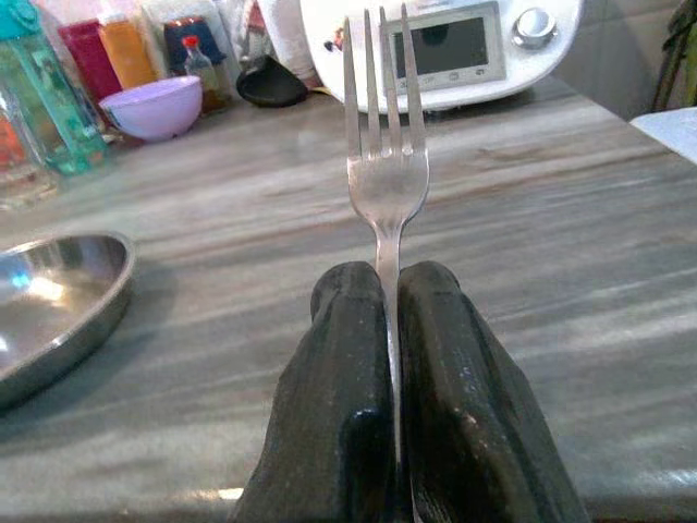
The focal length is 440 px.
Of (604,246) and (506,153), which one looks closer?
(604,246)

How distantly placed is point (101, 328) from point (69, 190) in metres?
0.361

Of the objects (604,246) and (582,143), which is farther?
(582,143)

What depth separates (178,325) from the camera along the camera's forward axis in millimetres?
238

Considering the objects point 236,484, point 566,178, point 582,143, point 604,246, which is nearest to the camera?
point 236,484

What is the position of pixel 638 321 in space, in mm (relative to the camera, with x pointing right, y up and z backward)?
(119, -26, -179)

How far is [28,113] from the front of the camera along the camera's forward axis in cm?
49.3

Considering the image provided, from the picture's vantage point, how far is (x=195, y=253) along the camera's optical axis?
0.307 metres

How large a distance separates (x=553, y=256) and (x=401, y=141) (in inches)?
5.18

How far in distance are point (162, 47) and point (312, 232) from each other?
0.567 meters

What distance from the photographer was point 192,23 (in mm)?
660

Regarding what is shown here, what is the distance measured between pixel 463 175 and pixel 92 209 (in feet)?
1.167

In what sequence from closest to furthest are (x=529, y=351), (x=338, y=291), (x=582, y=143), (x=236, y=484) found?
(x=338, y=291), (x=236, y=484), (x=529, y=351), (x=582, y=143)

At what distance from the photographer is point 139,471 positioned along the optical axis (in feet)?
0.542

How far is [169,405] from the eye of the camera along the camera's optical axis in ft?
0.625

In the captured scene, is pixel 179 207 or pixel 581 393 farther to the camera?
pixel 179 207

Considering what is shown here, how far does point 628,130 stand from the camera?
1.122 ft

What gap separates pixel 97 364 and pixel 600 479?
8.76 inches

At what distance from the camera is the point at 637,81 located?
748mm

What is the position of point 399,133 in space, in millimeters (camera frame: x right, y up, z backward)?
(16, 39, -138)

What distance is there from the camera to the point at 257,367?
200 millimetres

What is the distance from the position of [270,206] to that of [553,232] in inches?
8.14

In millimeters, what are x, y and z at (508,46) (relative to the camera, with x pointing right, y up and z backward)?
(154, 202, -419)
